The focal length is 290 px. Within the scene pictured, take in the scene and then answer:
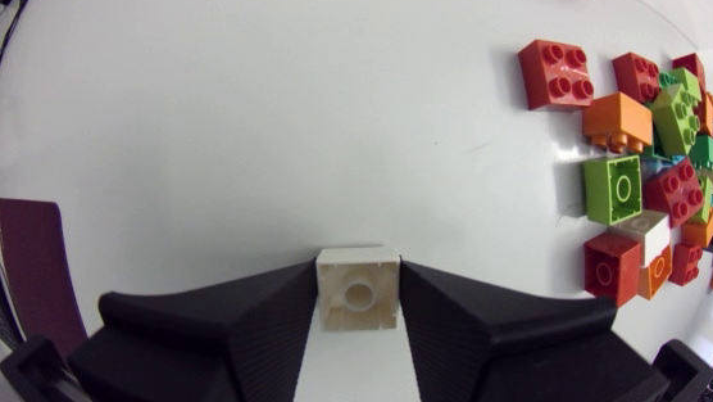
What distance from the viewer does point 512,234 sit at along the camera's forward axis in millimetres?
125

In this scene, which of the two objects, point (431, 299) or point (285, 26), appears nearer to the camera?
point (431, 299)

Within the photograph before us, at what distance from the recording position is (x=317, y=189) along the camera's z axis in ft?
0.414

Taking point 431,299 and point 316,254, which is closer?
point 431,299

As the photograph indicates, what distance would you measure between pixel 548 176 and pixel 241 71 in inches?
6.25

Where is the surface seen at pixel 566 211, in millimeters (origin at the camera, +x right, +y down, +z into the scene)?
(109, 6, 123)

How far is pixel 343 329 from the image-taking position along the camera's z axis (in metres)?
0.103

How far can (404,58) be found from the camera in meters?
0.119

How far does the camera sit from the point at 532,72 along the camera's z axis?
0.357 ft

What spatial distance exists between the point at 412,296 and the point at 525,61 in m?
0.119

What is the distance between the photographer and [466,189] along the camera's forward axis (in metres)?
0.124

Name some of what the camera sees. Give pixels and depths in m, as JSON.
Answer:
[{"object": "white duplo brick", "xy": [358, 296], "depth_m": 0.102}, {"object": "desk", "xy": [217, 134], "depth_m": 0.125}]

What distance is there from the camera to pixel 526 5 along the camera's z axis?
11.3cm

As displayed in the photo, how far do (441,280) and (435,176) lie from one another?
0.193 feet

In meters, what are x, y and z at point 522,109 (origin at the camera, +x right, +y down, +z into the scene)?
(0.080, -0.043, 0.119)

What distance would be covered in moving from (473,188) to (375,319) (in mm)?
71

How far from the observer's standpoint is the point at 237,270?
0.131m
